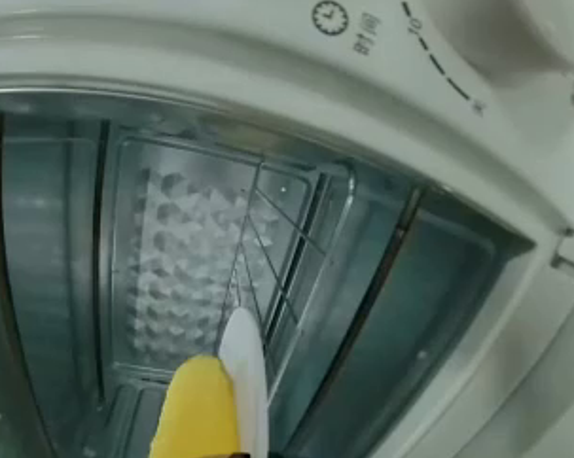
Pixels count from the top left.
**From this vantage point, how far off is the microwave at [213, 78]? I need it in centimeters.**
4.9 cm

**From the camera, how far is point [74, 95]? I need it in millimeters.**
53 mm

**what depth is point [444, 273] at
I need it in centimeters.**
12.2 cm

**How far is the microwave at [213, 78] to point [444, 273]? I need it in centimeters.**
11.8 cm

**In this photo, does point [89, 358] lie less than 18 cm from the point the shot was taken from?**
no

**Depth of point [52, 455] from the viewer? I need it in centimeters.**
12.7 cm

